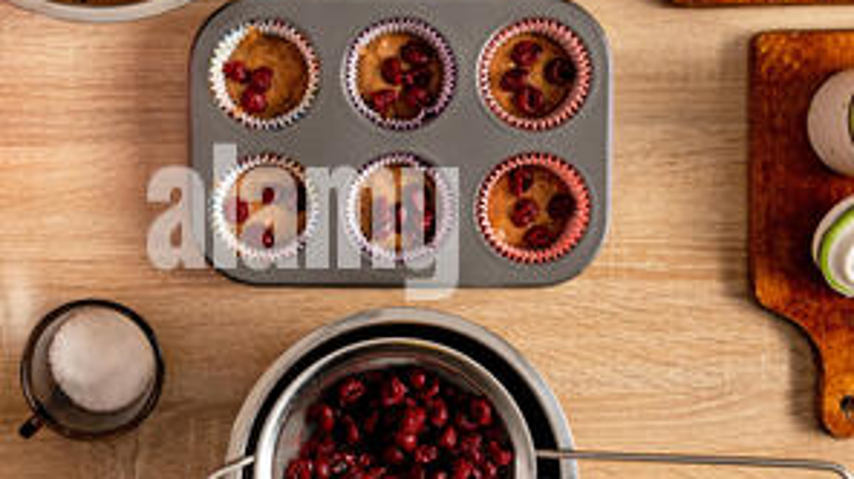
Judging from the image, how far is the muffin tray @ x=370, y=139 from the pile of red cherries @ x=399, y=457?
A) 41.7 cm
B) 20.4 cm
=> B)
